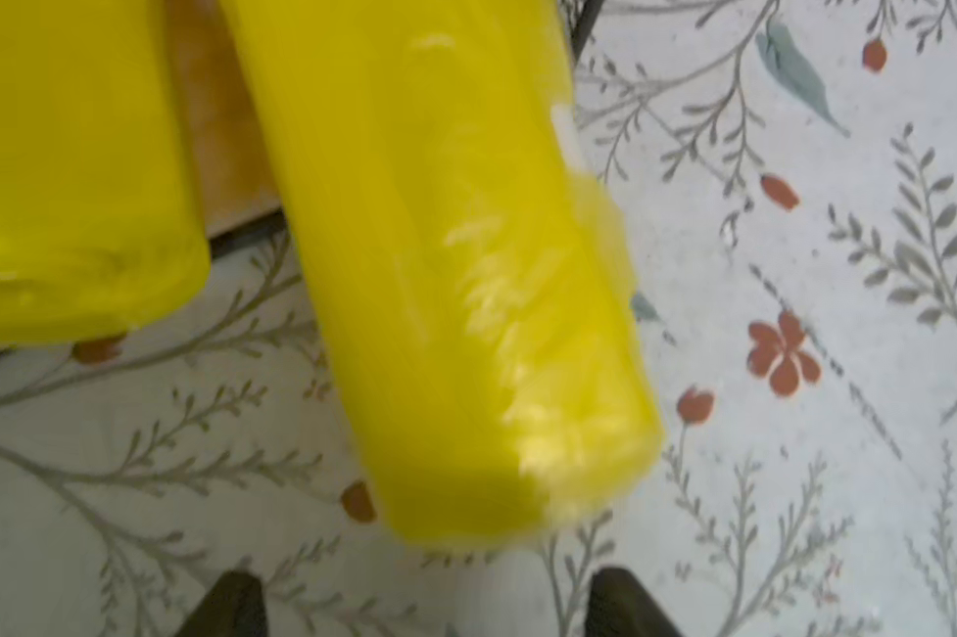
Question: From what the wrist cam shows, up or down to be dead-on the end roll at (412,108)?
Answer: up

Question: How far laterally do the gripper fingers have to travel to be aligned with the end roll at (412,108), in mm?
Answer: 4 mm to the left

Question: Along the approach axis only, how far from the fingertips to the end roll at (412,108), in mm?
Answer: 20 mm

